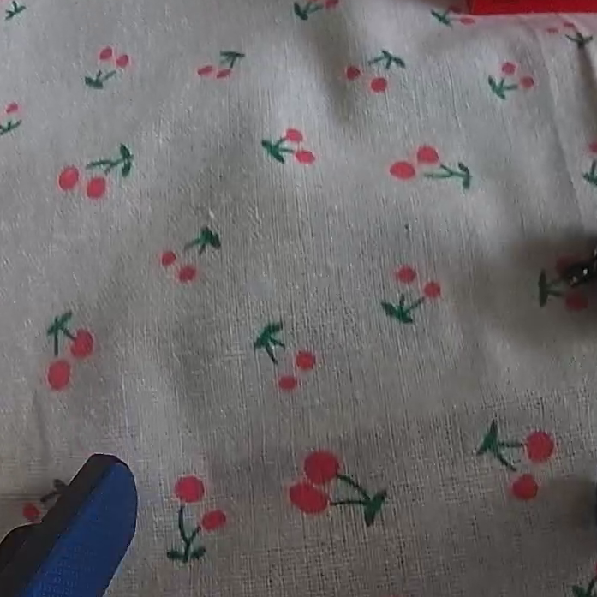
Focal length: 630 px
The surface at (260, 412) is 0.0 cm above the bed.
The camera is 12.6 cm above the bed.
